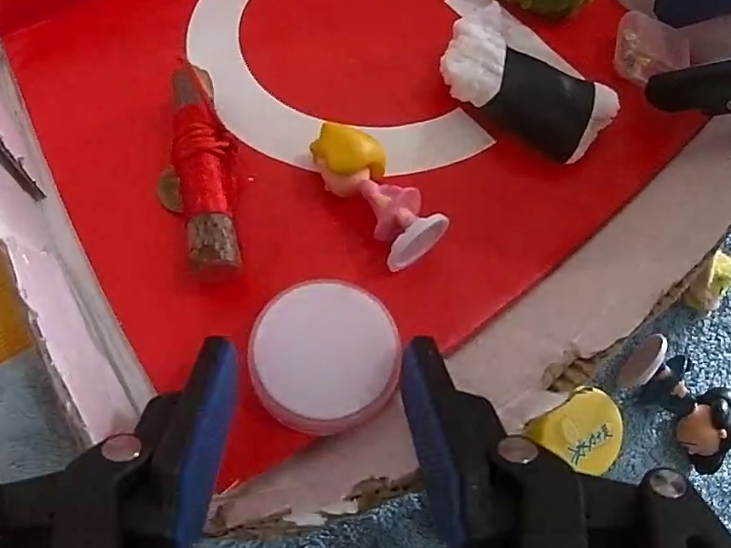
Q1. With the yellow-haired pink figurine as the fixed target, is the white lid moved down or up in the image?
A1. up

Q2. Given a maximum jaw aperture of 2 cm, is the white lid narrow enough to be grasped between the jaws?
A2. No

